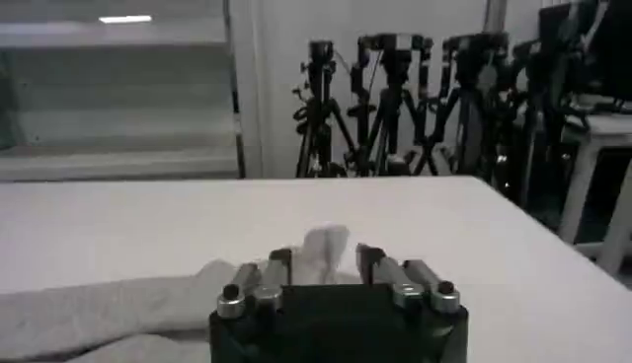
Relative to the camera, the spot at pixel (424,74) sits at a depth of 4.0 ft.
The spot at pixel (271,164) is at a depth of 5.2 ft.
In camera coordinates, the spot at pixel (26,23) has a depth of 3.9 ft.
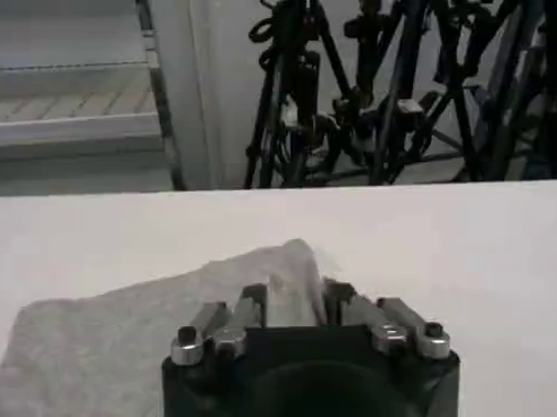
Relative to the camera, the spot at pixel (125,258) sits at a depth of 0.7 ft.
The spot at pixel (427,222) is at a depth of 0.8 ft.
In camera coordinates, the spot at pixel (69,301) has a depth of 0.6 ft.
